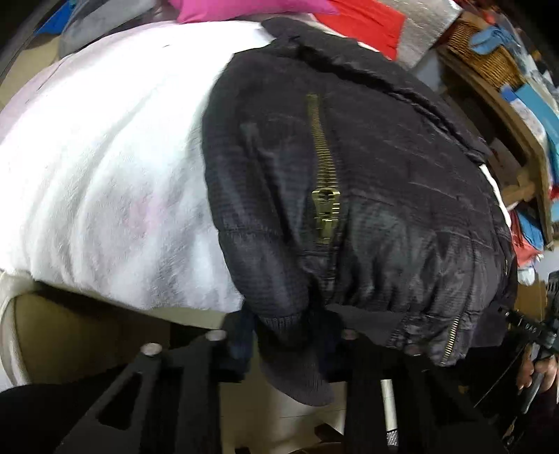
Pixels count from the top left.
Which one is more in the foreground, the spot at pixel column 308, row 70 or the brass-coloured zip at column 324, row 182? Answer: The brass-coloured zip at column 324, row 182
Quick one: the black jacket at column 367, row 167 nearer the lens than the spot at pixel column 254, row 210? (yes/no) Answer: No
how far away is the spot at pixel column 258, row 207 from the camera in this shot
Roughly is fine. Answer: 88 mm
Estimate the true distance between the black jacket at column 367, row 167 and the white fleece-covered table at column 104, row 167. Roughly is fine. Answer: 172 mm
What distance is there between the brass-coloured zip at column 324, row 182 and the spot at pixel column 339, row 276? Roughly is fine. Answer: 49 mm
